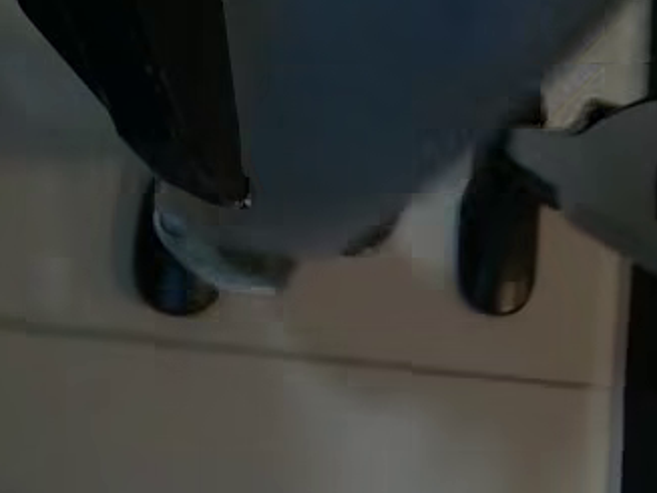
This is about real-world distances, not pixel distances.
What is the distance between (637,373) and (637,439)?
6.2 cm

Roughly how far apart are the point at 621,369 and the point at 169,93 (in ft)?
2.161

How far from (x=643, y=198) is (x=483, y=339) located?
0.276 metres

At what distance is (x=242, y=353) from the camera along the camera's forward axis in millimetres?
609

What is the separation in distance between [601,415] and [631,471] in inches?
3.01

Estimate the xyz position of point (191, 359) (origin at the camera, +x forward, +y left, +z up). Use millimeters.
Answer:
(600, 100, -84)

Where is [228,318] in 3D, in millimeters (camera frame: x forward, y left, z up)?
(612, 75, -55)

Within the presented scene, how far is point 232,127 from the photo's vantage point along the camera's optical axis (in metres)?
0.111

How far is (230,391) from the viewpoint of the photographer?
60.2cm

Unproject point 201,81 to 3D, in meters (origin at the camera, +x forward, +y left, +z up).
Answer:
(0.097, 0.015, 0.019)

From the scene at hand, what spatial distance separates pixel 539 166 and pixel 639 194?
13.8cm

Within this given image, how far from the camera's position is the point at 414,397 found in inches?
24.90

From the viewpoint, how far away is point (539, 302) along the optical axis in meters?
0.671

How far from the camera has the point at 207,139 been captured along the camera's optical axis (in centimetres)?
10.0

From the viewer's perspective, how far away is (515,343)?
66.3cm

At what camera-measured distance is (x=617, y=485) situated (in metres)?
0.657

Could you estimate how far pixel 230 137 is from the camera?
4.32 inches
